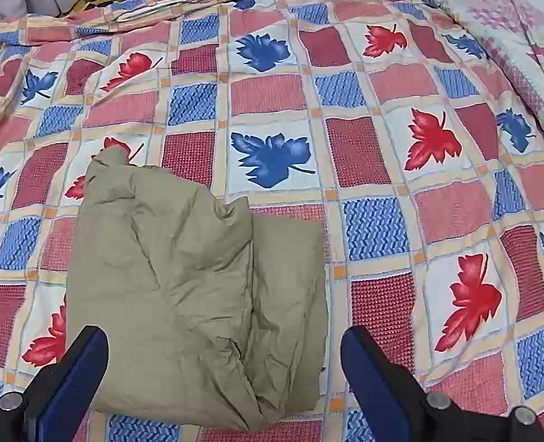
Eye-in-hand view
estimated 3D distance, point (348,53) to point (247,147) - 13.7 inches
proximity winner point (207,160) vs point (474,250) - point (474,250)
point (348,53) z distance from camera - 27.2 inches
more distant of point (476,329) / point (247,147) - point (247,147)
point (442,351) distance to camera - 15.5 inches
